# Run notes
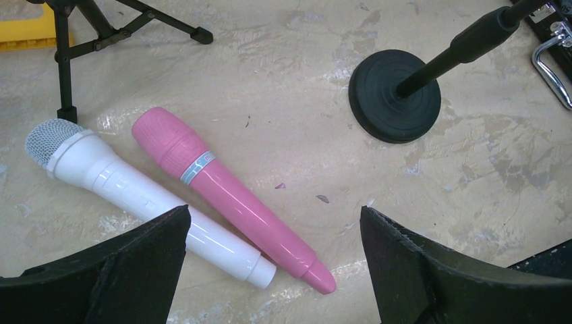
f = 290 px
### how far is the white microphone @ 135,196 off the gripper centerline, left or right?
12.1 centimeters left

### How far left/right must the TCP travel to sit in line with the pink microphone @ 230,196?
4.5 centimeters left

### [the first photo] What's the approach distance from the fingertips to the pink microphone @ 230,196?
7.0 centimeters

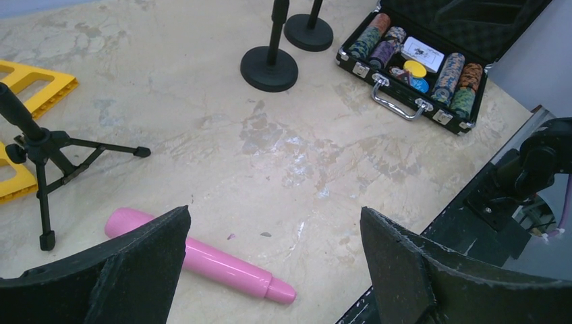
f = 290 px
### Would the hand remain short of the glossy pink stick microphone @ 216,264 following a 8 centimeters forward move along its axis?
no

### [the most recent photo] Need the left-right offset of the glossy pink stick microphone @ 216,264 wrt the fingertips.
7.7 centimeters left

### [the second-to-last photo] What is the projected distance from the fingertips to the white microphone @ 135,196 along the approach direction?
6.0 centimeters

